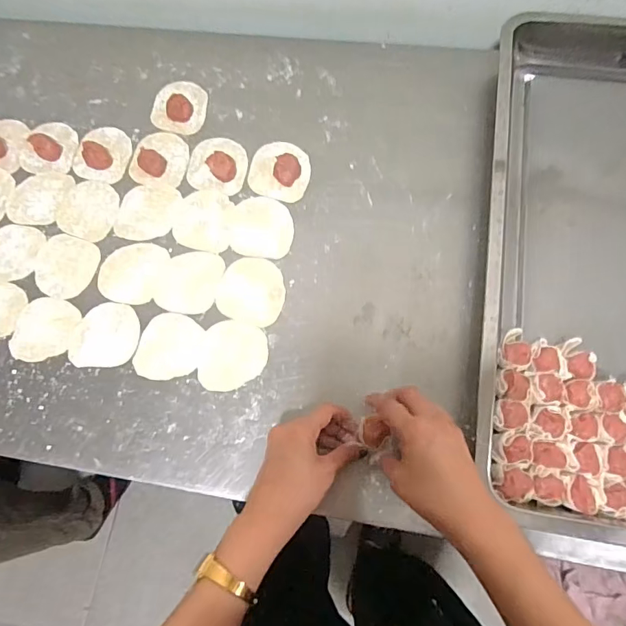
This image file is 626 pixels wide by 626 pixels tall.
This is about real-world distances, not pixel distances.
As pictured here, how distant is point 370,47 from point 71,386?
57.4cm

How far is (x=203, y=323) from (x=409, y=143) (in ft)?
1.102

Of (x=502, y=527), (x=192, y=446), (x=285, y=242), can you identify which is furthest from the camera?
(x=285, y=242)

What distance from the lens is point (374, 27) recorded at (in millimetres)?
627

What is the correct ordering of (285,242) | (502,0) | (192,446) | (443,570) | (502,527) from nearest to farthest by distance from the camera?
1. (502,527)
2. (443,570)
3. (192,446)
4. (285,242)
5. (502,0)

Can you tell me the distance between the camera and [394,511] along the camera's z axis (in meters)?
0.437

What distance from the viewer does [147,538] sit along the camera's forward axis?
117.9cm

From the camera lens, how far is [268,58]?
630mm

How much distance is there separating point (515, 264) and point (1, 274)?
598 mm

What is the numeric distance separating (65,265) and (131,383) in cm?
17.4

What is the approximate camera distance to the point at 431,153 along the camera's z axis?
0.565 metres

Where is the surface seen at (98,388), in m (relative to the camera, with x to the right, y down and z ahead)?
(-0.234, 0.083, 0.500)

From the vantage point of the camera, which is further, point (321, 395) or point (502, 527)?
point (321, 395)

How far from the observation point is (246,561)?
0.349 meters

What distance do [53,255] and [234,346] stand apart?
0.258 meters

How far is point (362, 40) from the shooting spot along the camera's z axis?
63.8 cm

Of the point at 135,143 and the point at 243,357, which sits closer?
the point at 243,357

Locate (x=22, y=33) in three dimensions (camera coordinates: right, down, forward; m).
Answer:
(-0.419, -0.403, 0.661)

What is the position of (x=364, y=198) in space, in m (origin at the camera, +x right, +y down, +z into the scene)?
(0.061, -0.137, 0.550)

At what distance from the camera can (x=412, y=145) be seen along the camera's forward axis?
569 millimetres

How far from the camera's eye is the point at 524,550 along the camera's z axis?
32.1 centimetres

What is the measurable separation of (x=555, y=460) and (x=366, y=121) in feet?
1.448

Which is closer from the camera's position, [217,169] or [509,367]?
[509,367]
